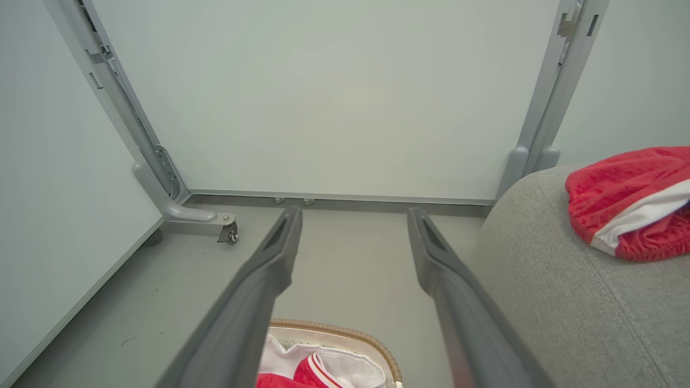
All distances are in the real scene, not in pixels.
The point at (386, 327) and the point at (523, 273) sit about 0.289 m from each other.
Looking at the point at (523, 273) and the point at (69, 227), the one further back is the point at (69, 227).
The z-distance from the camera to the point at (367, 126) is 0.587 m.
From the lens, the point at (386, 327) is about 0.491 m away.
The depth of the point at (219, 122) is 0.633 m.
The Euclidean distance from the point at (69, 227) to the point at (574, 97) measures 0.994 m.
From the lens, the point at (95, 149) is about 0.512 m away.
